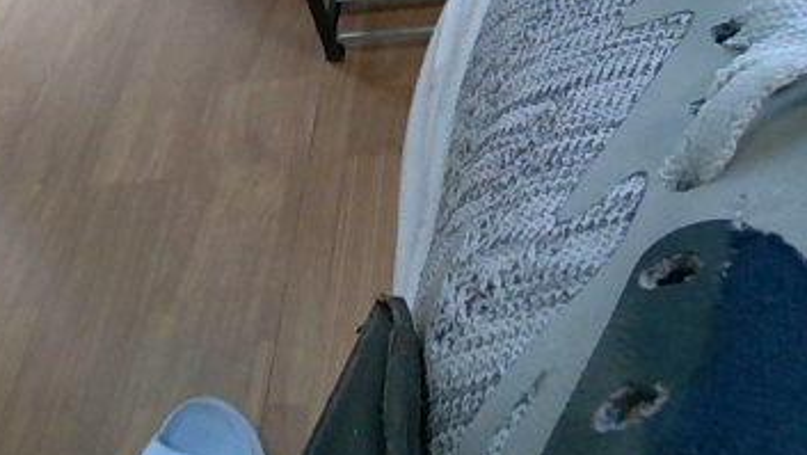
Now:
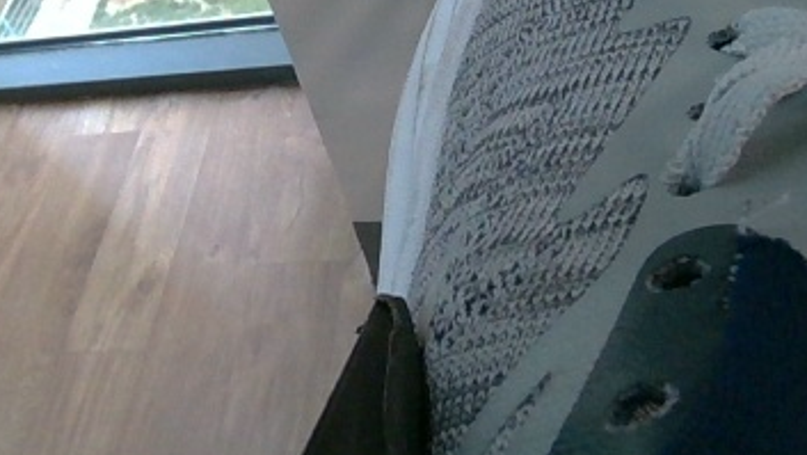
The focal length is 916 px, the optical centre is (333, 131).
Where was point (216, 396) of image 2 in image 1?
hidden
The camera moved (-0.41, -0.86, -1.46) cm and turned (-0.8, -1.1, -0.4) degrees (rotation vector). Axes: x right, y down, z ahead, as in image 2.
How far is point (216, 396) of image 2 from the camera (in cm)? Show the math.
In image 1: hidden, so can't triangulate
Depth: about 96.5 cm
